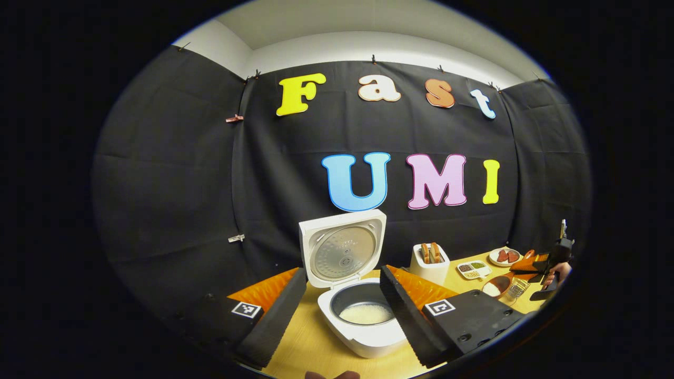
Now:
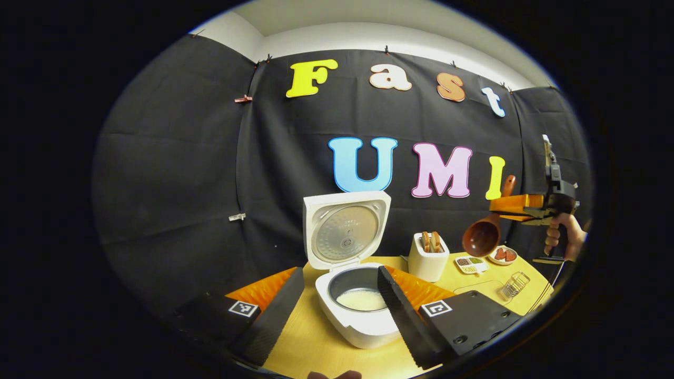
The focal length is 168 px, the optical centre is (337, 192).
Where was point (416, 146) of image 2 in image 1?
[409, 158]
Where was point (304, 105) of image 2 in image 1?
[295, 123]
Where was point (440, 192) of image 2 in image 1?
[437, 202]
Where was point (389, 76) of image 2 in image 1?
[377, 87]
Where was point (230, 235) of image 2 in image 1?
[231, 255]
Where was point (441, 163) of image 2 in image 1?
[435, 173]
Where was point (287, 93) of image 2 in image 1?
[278, 112]
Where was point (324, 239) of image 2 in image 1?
[322, 260]
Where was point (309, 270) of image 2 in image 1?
[311, 288]
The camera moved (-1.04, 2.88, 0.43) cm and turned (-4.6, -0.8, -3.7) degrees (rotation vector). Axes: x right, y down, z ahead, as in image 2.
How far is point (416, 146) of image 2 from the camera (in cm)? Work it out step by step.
In image 1: (409, 158)
Lens distortion: too large to triangulate
Depth by eye: about 73.7 cm
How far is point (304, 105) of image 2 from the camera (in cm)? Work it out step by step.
In image 1: (295, 123)
Lens distortion: too large to triangulate
Depth by eye: about 75.2 cm
